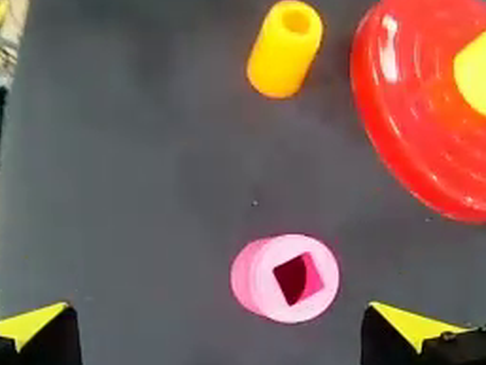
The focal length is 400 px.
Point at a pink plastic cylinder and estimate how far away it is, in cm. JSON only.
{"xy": [282, 277], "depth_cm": 15.5}
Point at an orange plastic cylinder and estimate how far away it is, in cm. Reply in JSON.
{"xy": [290, 33], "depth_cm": 17.8}
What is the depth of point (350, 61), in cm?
23.8
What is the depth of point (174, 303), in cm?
19.4
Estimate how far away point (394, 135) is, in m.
0.210
